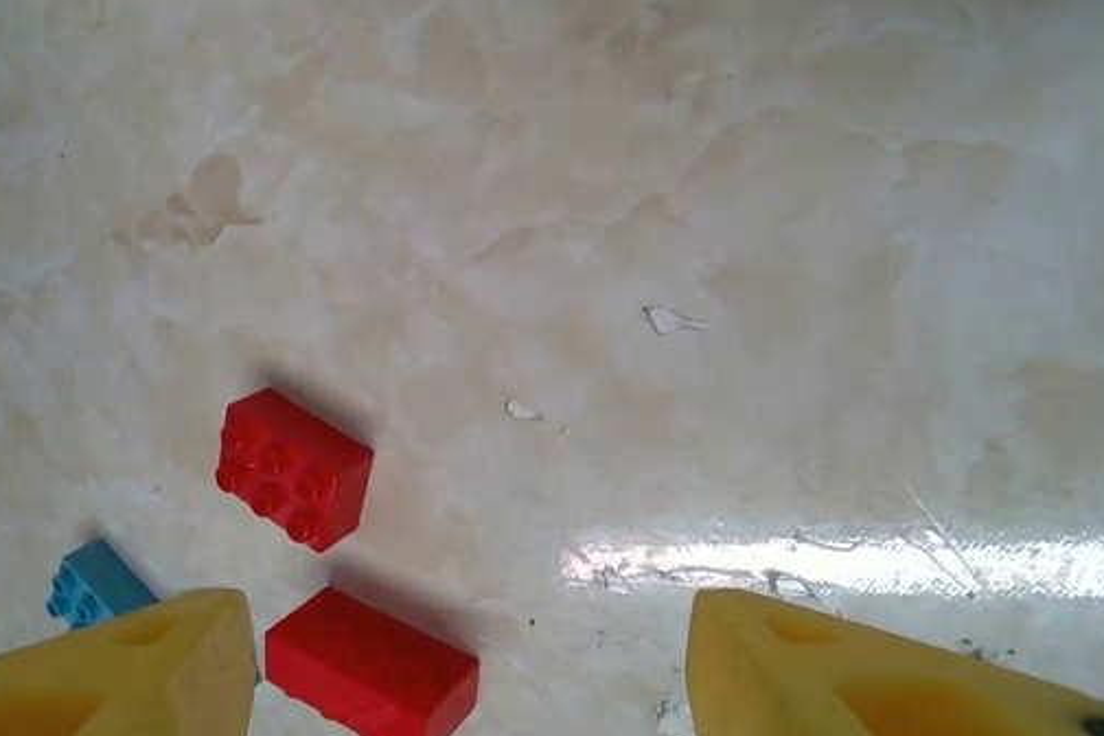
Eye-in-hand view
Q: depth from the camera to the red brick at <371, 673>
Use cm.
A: Estimated at 26.3 cm.
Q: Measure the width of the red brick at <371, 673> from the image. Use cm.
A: roughly 3.5 cm
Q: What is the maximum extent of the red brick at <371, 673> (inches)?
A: close to 2.6 in
